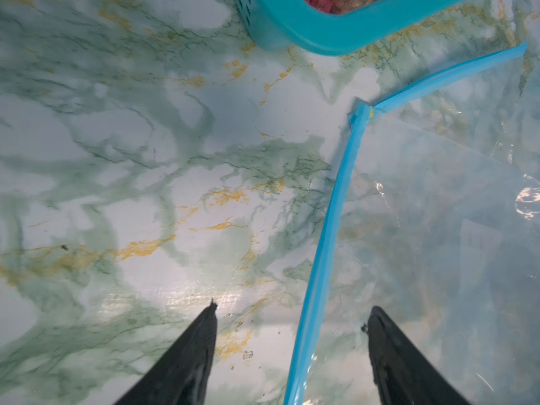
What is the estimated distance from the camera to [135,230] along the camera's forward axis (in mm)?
171

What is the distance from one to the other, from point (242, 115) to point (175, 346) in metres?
0.151

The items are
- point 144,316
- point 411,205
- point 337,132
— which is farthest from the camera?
point 411,205

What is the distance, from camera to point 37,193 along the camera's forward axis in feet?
0.500

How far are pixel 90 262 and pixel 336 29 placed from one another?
0.197 meters

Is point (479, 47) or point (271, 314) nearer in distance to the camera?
point (271, 314)

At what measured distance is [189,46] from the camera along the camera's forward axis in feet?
0.536

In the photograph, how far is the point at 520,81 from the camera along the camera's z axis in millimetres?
289

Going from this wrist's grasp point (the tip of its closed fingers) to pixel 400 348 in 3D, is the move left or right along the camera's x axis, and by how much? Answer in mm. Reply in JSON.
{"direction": "right", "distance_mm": 33}

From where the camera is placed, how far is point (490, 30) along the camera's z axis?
25.8cm

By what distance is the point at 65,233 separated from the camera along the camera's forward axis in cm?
16.0

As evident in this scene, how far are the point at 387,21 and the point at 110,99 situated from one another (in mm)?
169

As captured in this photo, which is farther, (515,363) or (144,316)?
(515,363)

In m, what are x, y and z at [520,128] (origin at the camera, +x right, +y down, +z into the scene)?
(0.375, -0.103, 0.302)

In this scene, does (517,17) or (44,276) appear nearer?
(44,276)

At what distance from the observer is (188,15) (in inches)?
6.30

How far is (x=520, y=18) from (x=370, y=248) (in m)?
0.377

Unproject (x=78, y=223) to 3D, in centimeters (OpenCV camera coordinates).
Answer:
(-12.4, 1.2, 16.1)

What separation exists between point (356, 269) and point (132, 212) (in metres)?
0.212

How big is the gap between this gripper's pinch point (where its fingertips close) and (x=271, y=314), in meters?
0.128

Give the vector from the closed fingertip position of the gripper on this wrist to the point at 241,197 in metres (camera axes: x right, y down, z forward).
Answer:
(-0.031, -0.050, 0.094)

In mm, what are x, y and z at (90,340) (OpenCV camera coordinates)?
(-123, 89, 173)

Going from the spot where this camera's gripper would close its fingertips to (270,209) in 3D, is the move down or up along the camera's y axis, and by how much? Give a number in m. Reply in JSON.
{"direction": "up", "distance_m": 0.040}

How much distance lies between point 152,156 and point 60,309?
0.363ft

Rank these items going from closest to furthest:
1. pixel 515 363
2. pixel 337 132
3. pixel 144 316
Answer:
pixel 144 316 < pixel 337 132 < pixel 515 363

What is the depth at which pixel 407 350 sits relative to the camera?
0.070 m

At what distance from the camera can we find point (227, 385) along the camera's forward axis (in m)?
0.211
